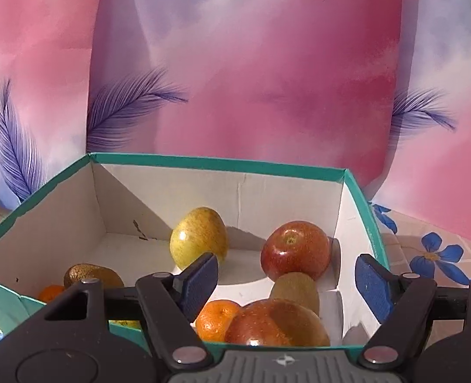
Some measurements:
Query: Say which is more distant from the camera: the large red-yellow apple seen at [277, 324] or point [227, 319]. Answer in JSON.
Result: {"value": "point [227, 319]"}
Query: the depth at point [40, 198]? I need it in inches. Answer in JSON.
Result: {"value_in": 10.6}
Query: how far away is point [143, 120] from the camera in this shot
I need it in inches. Answer in JSON.
Result: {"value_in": 16.2}
Query: what is distance of point [145, 293] to the camera
I need it in inches. Answer in JSON.
Result: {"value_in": 3.4}
Query: how far point [145, 293] from point [443, 154]
I need it in inches. Answer in JSON.
Result: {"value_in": 16.4}
